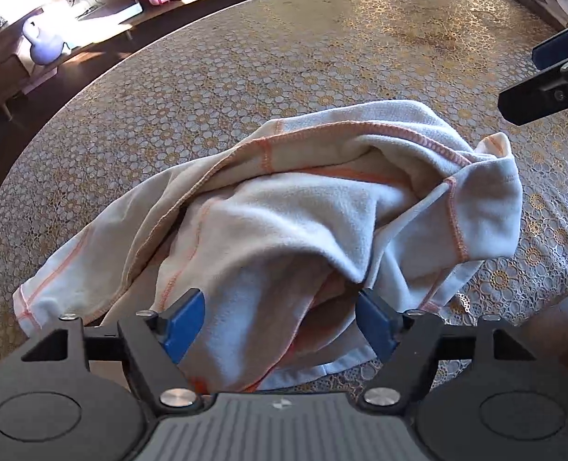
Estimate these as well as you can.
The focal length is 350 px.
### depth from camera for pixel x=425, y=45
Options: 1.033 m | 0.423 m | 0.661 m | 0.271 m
0.423 m

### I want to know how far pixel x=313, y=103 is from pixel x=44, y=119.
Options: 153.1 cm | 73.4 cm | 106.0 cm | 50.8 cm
153.1 cm

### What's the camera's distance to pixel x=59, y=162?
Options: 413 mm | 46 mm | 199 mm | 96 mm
413 mm

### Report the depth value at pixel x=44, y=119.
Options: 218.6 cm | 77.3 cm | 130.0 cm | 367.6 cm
130.0 cm

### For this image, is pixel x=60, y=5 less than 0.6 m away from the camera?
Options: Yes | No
No

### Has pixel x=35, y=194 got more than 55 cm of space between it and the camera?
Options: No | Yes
No

